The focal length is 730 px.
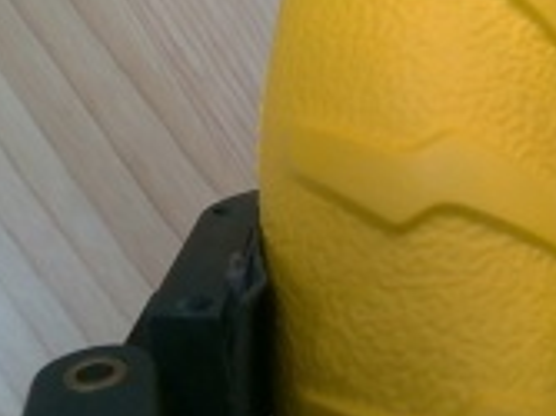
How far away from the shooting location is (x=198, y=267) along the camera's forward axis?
0.274 ft

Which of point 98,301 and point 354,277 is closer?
point 354,277

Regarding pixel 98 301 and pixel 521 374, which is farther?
pixel 98 301

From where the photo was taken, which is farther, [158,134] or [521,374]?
[158,134]

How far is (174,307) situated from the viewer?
0.076 meters

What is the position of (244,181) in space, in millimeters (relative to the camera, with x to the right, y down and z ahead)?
(-6, -5, 150)

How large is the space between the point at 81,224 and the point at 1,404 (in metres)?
0.039

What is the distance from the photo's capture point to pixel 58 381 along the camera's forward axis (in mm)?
71

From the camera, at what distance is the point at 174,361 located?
7.5 centimetres

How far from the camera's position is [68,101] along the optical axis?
16.1cm

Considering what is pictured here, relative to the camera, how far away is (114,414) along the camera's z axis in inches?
2.62

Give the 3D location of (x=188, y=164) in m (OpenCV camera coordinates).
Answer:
(-0.018, -0.009, 0.153)

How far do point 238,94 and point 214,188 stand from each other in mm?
20

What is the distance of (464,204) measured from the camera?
0.071m

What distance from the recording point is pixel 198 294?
0.077m

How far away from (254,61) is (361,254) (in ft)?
0.290
